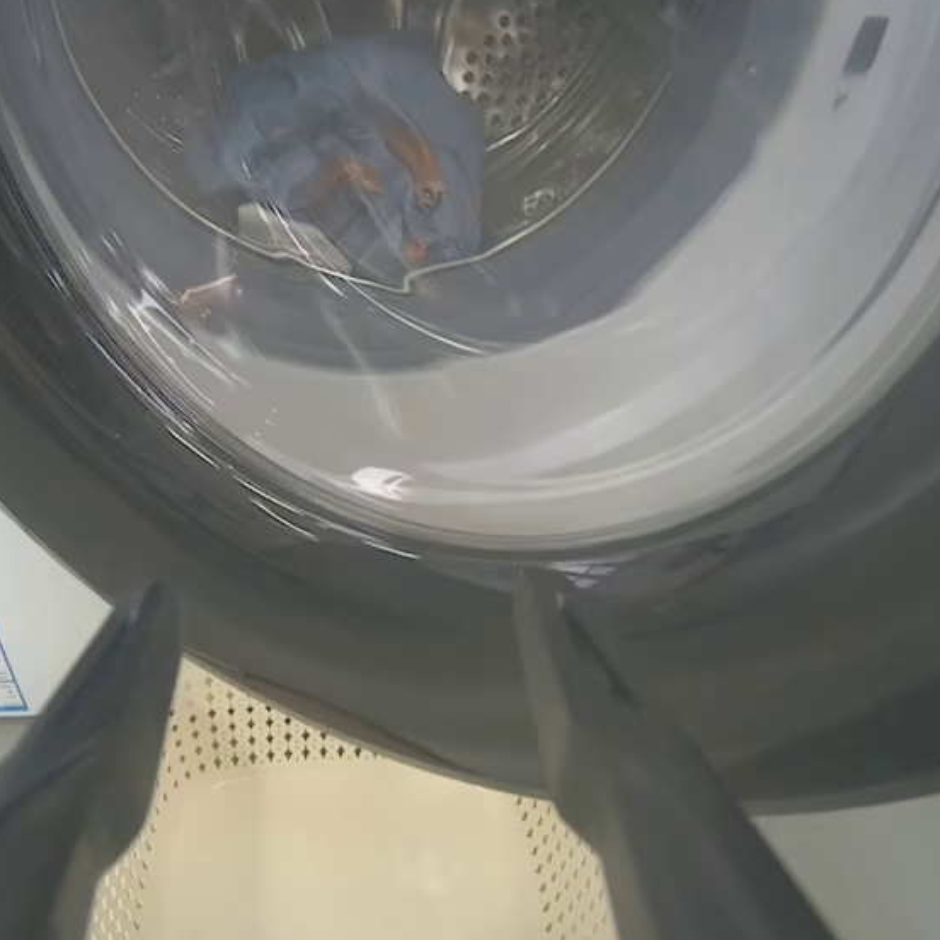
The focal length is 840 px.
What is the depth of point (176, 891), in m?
0.468
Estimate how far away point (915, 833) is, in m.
0.522
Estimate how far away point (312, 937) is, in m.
0.458
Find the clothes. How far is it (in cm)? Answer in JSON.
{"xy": [351, 167], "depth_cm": 42.6}
